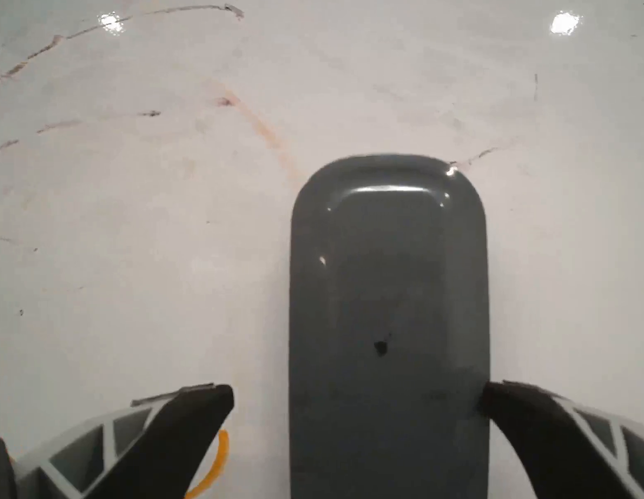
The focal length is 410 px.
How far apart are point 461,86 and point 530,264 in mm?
70

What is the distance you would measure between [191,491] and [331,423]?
0.073m

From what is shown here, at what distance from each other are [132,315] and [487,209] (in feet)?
0.438

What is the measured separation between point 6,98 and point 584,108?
0.240 m

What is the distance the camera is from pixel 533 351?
129 millimetres

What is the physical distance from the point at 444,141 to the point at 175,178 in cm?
9.9

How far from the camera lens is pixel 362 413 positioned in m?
0.100

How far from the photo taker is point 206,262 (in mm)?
146

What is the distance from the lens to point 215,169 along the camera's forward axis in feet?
0.492

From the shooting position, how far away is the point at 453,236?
0.105 meters

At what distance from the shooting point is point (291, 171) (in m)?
0.147

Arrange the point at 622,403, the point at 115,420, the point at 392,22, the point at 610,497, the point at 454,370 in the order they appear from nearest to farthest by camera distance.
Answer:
1. the point at 610,497
2. the point at 115,420
3. the point at 454,370
4. the point at 622,403
5. the point at 392,22

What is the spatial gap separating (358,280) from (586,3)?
0.154 metres

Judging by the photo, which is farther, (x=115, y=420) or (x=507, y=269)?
(x=507, y=269)

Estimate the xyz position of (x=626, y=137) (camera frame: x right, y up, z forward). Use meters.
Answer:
(0.115, 0.045, 0.136)

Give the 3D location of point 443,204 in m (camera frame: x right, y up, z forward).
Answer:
(0.032, 0.013, 0.106)

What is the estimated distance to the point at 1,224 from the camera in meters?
0.156

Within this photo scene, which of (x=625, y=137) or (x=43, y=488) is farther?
(x=625, y=137)

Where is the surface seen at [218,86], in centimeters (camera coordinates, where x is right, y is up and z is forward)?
(-3.9, 6.2, 15.5)

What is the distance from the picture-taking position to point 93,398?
14.3 cm

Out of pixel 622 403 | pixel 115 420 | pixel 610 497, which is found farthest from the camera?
pixel 622 403

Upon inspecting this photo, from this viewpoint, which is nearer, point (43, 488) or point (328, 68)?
point (43, 488)

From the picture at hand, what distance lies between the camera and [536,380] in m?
0.127
